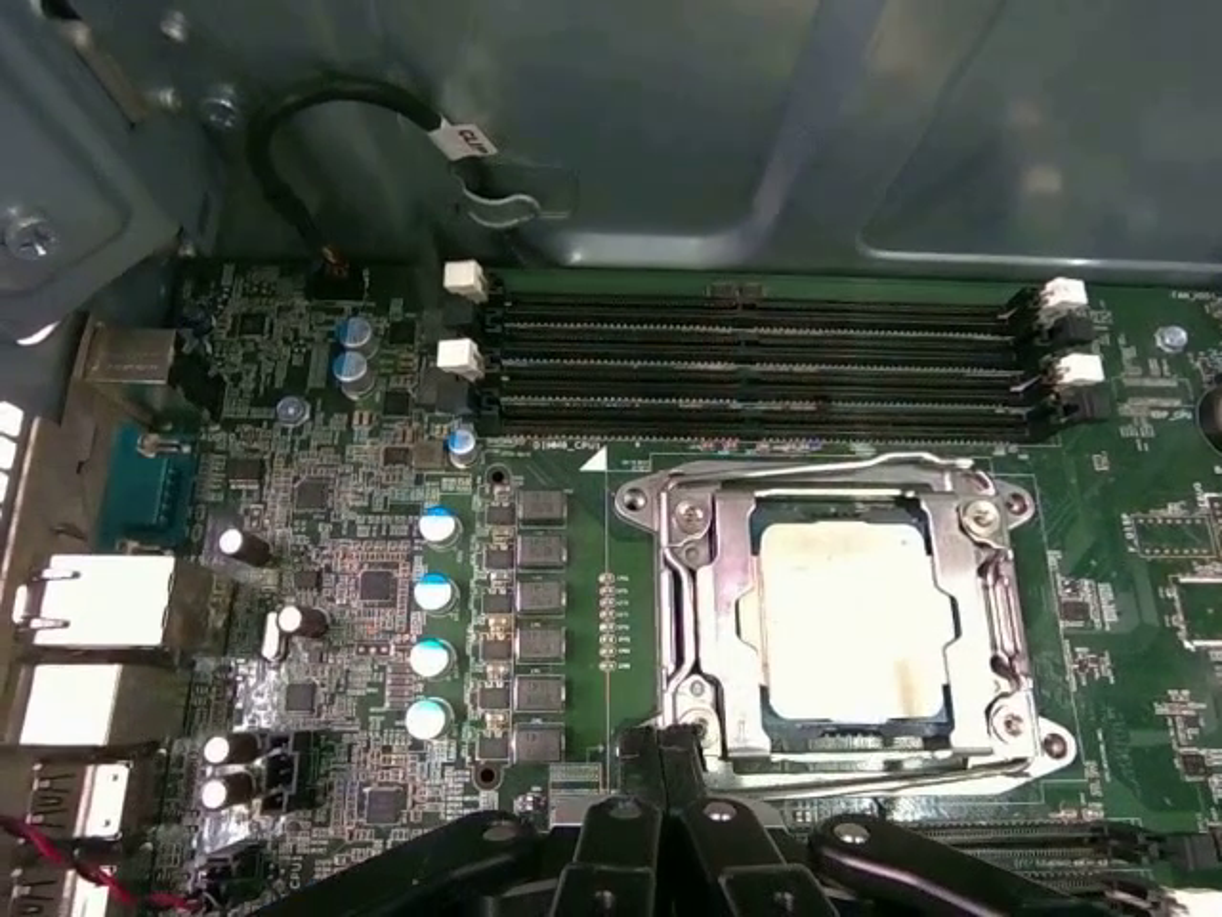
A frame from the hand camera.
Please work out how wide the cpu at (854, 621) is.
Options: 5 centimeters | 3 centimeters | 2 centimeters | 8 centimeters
5 centimeters

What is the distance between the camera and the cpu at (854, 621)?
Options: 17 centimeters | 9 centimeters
17 centimeters

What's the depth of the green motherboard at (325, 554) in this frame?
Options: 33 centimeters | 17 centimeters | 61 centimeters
17 centimeters

